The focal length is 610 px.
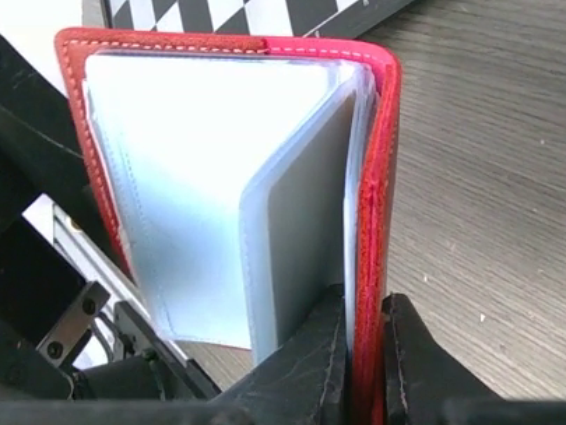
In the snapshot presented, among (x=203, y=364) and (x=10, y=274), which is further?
(x=203, y=364)

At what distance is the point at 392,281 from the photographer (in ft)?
0.954

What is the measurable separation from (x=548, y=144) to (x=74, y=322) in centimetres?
18.1

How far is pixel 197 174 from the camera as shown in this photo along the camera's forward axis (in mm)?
141

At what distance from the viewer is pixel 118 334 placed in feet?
1.965

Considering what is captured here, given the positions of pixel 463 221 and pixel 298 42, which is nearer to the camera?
pixel 298 42

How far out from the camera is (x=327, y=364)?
93mm

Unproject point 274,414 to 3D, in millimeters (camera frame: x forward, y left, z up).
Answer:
(73, 1, -24)

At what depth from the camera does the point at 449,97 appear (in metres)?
0.250

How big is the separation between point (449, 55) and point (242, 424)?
0.238 meters

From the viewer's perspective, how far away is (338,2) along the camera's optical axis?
27.1 cm

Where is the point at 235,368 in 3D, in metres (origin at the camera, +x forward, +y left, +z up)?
(0.437, 0.032, -0.111)

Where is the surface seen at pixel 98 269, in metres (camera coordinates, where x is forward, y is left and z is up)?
(0.644, 0.182, -0.058)

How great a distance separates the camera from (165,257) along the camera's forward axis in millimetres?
156

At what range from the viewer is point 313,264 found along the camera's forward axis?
4.88 inches

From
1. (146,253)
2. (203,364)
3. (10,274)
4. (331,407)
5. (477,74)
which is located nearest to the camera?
(331,407)

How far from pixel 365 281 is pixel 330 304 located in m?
0.023

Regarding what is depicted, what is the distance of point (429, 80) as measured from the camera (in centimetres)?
25.8

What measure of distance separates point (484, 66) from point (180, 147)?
14.5 centimetres

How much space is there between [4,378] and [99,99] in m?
0.102

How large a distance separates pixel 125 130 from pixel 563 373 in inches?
7.03

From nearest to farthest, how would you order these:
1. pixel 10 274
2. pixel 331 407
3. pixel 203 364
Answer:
pixel 331 407 < pixel 10 274 < pixel 203 364

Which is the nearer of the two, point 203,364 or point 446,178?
point 446,178
